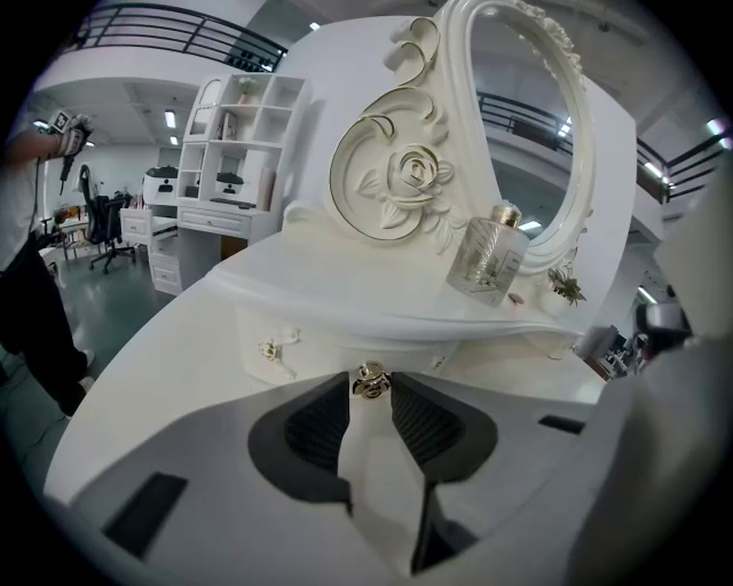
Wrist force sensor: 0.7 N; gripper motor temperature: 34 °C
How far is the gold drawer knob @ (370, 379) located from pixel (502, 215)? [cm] 18.5 centimetres.
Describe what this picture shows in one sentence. A gripper with two dark fingers reaches toward a gold knob on an ornate vanity, with a mirror and a glass bottle above it and a person standing off to the left.
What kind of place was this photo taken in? It was taken in a large indoor space with a railed upper level.
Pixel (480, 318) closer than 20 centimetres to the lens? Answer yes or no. Yes.
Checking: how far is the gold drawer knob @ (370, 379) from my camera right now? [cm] 10.0 centimetres.
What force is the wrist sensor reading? The wrist force sensor reads 0.7 N.
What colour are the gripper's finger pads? Black
